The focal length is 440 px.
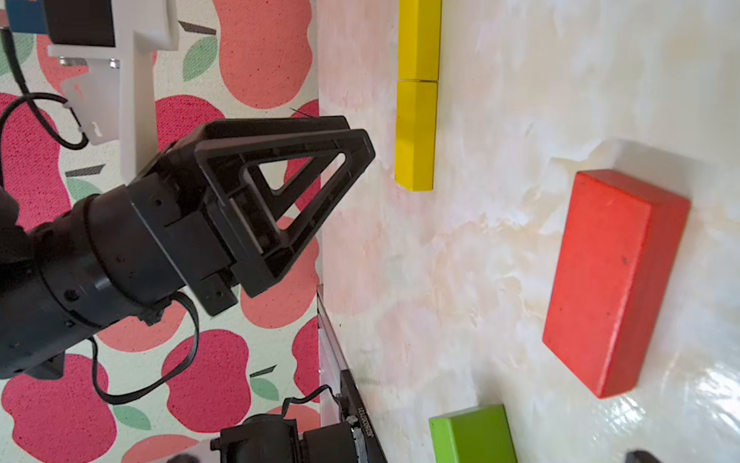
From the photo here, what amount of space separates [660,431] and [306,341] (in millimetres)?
713

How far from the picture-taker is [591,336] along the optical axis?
0.425 feet

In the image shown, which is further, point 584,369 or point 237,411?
point 237,411

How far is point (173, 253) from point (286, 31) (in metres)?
0.532

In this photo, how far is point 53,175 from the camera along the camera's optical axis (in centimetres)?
63.1

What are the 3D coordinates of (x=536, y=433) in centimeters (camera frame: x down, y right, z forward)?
(8.1, 7.3, 18.4)

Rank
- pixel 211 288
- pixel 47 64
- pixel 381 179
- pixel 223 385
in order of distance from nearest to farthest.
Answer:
pixel 211 288, pixel 381 179, pixel 47 64, pixel 223 385

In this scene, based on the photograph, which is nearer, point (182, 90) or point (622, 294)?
point (622, 294)

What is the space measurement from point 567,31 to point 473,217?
0.095 m

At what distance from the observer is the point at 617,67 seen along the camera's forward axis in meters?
0.130

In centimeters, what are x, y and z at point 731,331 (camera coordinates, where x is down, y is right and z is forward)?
(2.3, 9.1, 10.3)

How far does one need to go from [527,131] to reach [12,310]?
0.817 ft

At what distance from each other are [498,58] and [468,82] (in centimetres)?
2.7

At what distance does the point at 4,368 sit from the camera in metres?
0.241

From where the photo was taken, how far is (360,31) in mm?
390

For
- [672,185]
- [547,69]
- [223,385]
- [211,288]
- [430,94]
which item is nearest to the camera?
[672,185]

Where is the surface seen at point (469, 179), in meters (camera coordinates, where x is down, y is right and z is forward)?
(-0.025, 0.052, 0.222)

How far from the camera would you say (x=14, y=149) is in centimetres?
61.2

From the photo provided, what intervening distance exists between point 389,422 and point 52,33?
343 millimetres

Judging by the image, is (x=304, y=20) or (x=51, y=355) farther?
(x=304, y=20)

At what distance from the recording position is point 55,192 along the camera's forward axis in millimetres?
637

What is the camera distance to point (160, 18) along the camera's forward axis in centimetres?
20.2

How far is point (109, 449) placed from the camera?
29.73 inches
